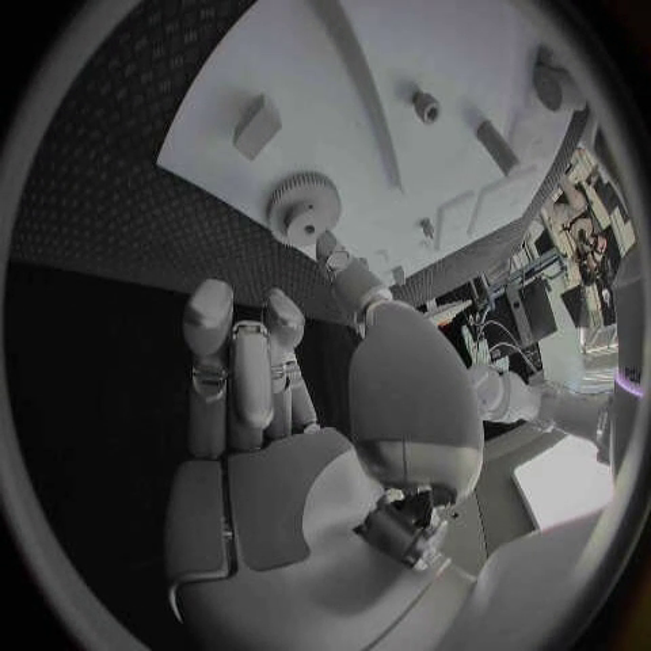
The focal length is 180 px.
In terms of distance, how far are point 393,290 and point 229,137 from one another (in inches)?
16.04

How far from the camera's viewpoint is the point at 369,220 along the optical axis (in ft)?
0.577

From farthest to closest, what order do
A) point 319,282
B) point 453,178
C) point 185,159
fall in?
point 319,282
point 453,178
point 185,159

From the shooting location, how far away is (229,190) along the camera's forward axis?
0.344 ft

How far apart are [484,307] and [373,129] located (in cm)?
143.8

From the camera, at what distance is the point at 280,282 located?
24.2 cm

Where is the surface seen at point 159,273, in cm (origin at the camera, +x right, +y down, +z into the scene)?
(-16.4, -4.3, 14.0)

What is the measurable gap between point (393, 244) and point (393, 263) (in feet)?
0.177

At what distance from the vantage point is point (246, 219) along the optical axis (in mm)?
137

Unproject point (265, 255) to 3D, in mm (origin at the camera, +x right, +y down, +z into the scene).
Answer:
(-59, -60, 185)

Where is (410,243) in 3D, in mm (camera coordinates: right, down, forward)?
(130, -95, 236)

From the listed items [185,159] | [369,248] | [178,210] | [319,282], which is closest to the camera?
[185,159]

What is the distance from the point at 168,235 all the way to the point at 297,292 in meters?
0.193

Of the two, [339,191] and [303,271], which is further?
[303,271]

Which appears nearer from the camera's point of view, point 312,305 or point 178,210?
point 178,210

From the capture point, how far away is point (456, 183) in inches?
5.51

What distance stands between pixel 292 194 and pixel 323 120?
47 millimetres

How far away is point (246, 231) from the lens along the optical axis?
148 millimetres

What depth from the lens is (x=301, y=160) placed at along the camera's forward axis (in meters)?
0.104

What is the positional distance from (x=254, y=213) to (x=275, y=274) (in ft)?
0.309

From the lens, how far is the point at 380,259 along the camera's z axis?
257 millimetres

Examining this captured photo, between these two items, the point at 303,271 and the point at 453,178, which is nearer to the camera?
the point at 453,178

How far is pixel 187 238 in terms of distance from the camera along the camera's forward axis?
12.6 centimetres
